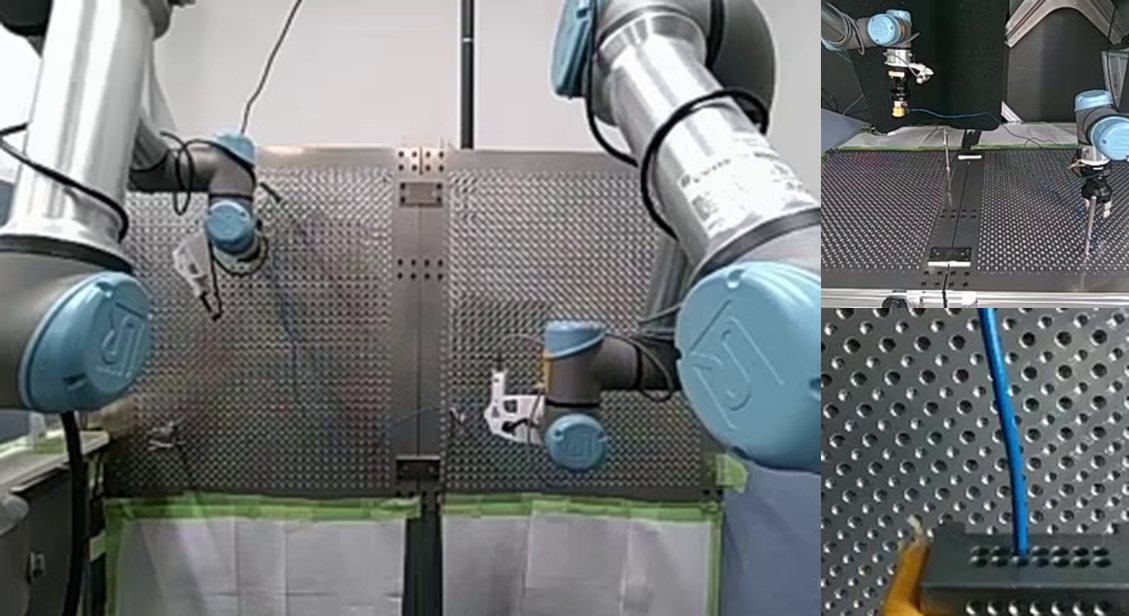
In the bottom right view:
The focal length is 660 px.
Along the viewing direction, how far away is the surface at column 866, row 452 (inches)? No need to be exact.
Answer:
Somewhere near 17 inches.
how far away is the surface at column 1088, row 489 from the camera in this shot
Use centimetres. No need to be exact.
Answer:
The camera is 42 centimetres from the surface at column 1088, row 489.
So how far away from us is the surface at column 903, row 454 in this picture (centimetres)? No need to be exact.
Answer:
Maybe 42 centimetres.
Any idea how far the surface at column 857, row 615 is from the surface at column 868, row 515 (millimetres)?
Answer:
My estimate is 88 millimetres.
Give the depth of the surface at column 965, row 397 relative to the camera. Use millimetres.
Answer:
About 395 millimetres from the camera.
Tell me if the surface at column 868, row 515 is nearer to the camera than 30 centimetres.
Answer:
nope
